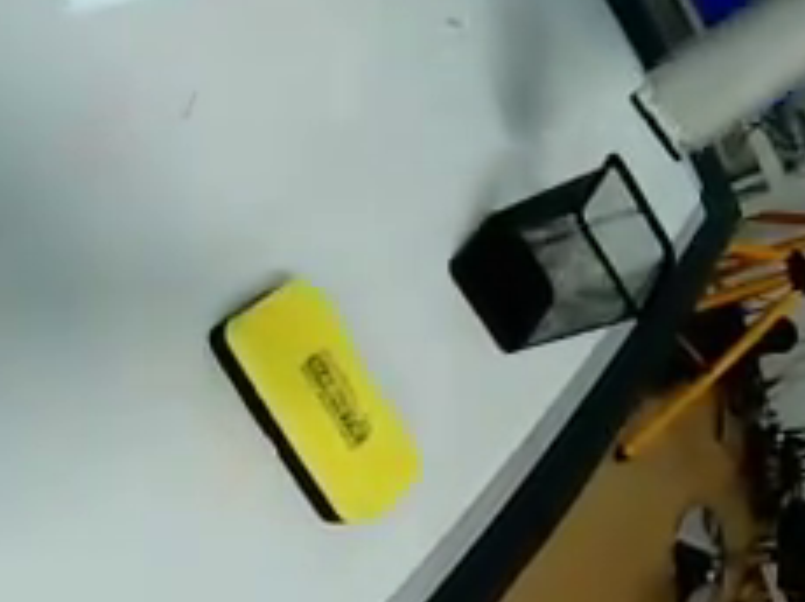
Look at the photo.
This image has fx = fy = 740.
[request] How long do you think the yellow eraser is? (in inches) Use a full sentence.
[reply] The overall length of the yellow eraser works out to 4.3 inches.
